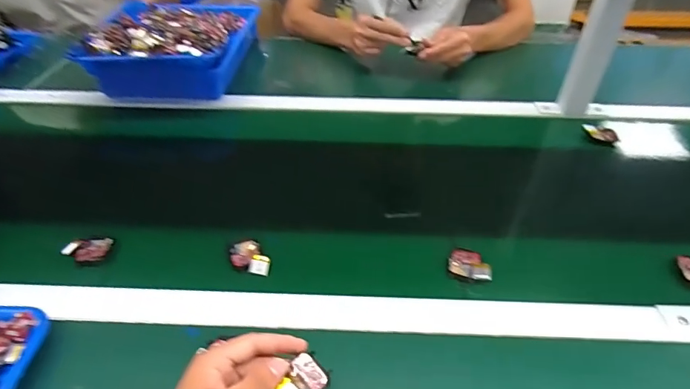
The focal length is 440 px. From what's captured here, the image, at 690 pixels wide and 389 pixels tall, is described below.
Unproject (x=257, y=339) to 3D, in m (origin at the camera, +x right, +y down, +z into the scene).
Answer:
(-0.072, 0.120, 0.360)

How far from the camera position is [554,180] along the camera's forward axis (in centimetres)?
84.3

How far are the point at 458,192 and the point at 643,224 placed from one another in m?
0.434

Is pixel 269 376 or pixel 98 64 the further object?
pixel 98 64

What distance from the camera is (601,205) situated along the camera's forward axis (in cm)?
79.2

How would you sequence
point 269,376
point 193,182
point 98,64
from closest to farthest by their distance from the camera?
point 269,376 < point 98,64 < point 193,182

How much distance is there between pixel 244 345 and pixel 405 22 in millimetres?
918

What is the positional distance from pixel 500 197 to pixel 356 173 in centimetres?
35.6

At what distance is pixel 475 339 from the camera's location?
0.456 m

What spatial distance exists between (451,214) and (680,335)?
70.3cm

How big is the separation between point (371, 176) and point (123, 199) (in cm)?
56.3

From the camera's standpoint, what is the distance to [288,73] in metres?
0.897

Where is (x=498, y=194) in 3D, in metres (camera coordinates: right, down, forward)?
(0.376, 0.001, 1.064)

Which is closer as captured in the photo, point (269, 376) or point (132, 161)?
point (269, 376)

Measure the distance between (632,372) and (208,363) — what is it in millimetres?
399

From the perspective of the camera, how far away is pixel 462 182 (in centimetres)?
110.3

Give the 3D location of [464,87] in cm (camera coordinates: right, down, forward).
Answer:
(28.9, -25.7, 105.1)

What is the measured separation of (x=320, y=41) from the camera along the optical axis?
98.0cm

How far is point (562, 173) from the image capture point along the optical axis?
830mm

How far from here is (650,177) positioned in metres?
0.724

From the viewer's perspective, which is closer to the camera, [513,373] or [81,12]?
[513,373]

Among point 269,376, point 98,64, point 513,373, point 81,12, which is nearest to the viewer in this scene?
point 269,376

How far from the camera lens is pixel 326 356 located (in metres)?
0.451
